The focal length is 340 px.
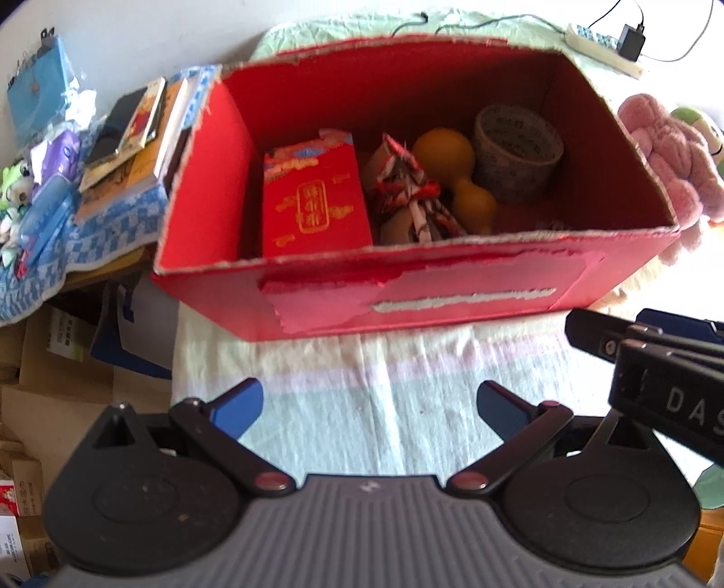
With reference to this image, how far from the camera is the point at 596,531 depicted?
0.129 feet

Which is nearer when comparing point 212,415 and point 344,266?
point 212,415

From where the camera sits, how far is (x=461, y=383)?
21.9 centimetres

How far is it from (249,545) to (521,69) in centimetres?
30.4

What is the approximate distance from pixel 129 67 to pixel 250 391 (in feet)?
2.239

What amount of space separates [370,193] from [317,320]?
10.7 cm

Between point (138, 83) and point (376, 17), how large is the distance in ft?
1.512

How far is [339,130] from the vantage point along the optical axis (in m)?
0.254

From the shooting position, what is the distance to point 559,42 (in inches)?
14.71

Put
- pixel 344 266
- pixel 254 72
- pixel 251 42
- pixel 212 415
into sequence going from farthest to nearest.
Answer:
pixel 251 42 → pixel 254 72 → pixel 344 266 → pixel 212 415

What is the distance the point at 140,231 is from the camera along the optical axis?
30.0 centimetres

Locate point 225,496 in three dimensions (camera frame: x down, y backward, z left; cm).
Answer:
(3.7, -5.3, 2.8)

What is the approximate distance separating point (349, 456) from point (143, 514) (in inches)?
7.08

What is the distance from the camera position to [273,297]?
0.523ft

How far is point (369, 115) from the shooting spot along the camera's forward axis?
9.54 inches

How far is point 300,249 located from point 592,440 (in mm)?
188

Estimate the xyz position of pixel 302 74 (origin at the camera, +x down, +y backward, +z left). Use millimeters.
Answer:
(-166, -199, 51)

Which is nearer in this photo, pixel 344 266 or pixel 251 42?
pixel 344 266

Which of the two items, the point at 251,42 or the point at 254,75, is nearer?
the point at 254,75

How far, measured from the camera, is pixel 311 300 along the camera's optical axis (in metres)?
0.167

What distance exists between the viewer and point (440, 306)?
0.634 feet

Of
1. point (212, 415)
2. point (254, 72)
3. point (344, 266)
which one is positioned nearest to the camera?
point (212, 415)

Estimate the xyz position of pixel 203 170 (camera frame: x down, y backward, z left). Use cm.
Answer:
(-8.0, -17.5, 10.2)
